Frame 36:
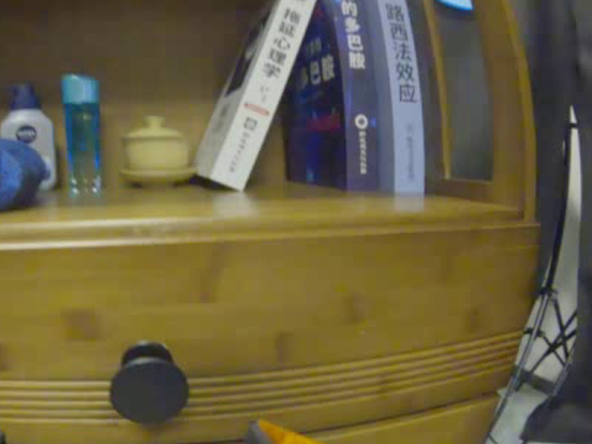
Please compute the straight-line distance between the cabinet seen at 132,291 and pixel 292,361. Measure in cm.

Roughly 10.4 centimetres.

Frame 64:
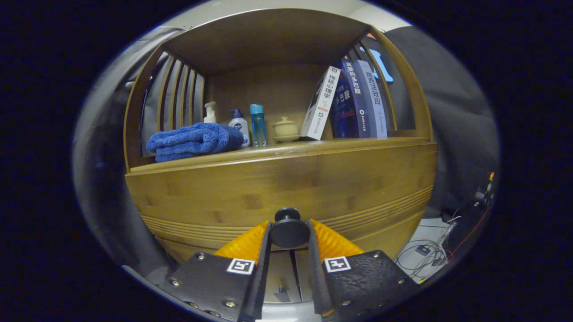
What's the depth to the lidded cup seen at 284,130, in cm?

Roughly 38.0 centimetres.

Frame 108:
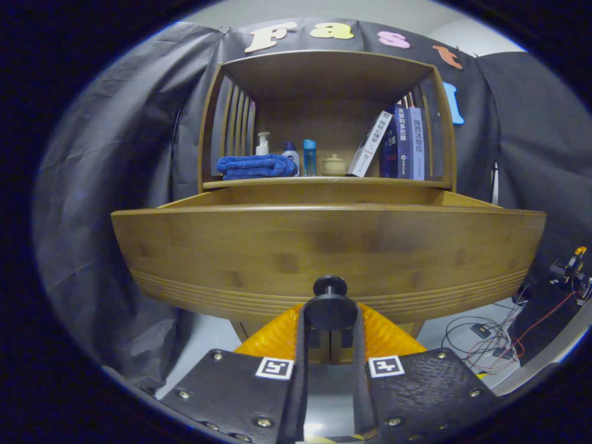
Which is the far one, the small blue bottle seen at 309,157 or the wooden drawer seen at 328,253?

The small blue bottle.

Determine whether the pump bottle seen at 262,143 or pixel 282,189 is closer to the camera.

Pixel 282,189.

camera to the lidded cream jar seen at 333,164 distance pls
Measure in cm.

Roughly 58.0 centimetres.

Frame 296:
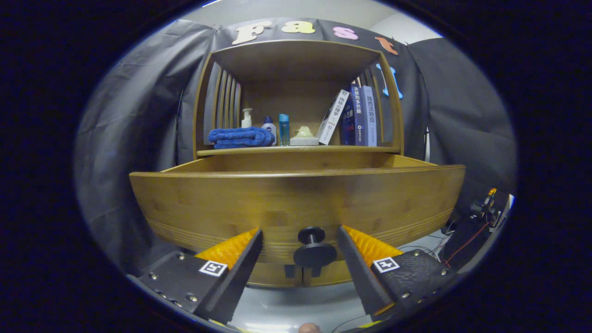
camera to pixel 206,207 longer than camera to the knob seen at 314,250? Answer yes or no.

Yes.

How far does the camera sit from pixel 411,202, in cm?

Roughly 14.7 centimetres.

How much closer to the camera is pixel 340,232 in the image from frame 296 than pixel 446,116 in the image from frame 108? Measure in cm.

16.2 centimetres.

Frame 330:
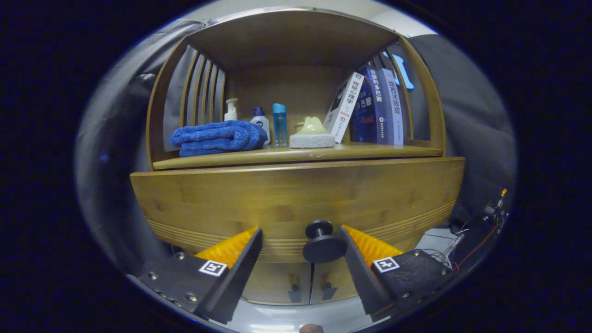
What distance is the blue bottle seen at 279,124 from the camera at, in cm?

Roughly 42.5 centimetres.

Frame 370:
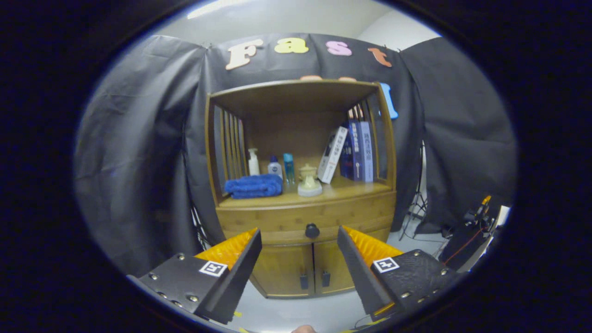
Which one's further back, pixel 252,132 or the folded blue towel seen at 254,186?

Pixel 252,132.

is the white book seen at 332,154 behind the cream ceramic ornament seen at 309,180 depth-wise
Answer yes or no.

Yes.

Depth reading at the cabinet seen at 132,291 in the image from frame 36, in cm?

Roughly 23.3 centimetres.

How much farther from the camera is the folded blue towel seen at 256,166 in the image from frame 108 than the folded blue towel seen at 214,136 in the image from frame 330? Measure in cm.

21.2 centimetres.

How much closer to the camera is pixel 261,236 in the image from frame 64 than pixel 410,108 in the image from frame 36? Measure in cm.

32.1 centimetres.

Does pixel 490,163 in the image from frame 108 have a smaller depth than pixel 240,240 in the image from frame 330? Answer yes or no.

No.

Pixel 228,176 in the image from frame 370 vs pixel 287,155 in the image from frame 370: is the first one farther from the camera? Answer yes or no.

No.

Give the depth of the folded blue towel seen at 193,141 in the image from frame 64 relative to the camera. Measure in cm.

Roughly 19.6 centimetres.

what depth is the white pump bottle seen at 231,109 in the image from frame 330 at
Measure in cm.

Roughly 41.2 centimetres.

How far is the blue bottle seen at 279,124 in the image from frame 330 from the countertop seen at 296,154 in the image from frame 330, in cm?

Roughly 29.2 centimetres.

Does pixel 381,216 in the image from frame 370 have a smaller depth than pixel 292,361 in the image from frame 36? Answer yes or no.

No.

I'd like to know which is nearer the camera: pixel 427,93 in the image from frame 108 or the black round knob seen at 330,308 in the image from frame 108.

The black round knob seen at 330,308 in the image from frame 108.

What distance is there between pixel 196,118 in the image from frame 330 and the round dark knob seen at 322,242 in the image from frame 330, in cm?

Roughly 40.7 centimetres.

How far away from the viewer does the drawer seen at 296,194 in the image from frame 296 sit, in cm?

Roughly 13.5 centimetres.

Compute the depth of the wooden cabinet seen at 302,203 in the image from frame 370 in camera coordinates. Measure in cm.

Roughly 39.9 centimetres.

